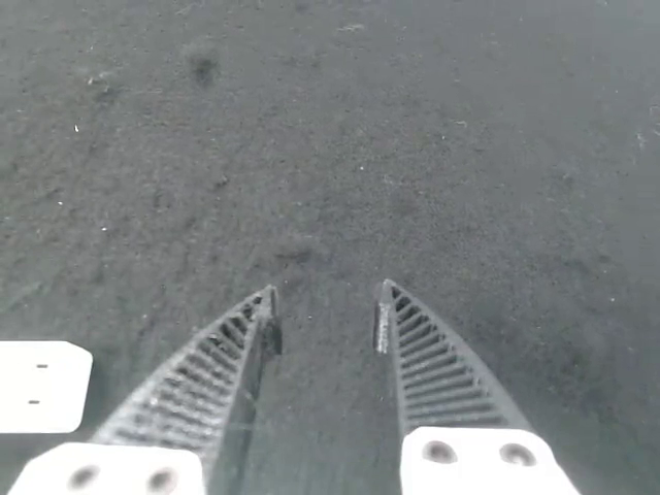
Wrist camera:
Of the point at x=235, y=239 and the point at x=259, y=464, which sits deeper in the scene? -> The point at x=235, y=239
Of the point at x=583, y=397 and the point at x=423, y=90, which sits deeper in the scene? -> The point at x=423, y=90
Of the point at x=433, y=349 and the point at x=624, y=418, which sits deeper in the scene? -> The point at x=624, y=418
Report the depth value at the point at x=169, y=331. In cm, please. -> 18.8 centimetres
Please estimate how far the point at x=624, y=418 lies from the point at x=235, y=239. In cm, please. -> 16.8 centimetres
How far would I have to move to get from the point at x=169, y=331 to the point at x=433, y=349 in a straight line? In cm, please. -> 11.8 centimetres
